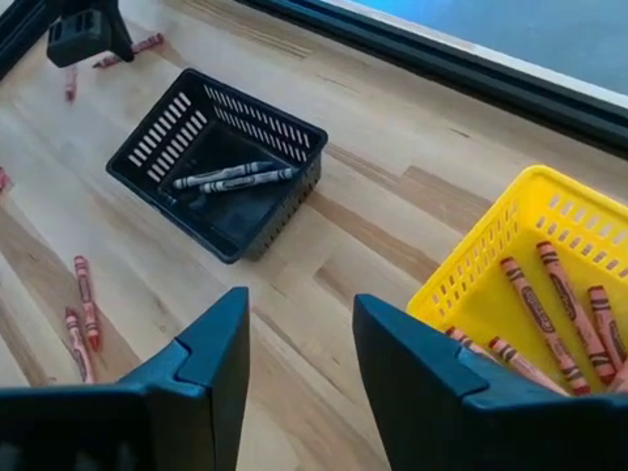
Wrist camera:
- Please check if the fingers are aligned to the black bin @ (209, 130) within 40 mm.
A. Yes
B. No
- B.
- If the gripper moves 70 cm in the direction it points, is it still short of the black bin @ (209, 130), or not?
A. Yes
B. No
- B.
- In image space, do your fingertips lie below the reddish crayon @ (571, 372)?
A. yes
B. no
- B.
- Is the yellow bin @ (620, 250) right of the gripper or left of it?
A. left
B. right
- B.
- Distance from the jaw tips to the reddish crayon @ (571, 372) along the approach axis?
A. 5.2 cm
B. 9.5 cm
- B.
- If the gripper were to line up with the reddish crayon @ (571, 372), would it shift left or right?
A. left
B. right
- B.
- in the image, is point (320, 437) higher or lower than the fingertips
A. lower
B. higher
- A.
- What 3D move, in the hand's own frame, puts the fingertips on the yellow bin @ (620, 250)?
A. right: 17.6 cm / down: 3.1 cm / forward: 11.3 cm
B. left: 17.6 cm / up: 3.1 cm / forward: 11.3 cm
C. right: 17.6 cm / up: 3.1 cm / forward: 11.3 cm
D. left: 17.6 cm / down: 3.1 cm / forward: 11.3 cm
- A.
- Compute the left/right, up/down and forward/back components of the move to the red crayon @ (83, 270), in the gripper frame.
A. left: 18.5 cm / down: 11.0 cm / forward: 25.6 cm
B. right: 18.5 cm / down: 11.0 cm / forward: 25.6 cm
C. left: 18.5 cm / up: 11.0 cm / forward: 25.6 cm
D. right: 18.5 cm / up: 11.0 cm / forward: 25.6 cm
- A.
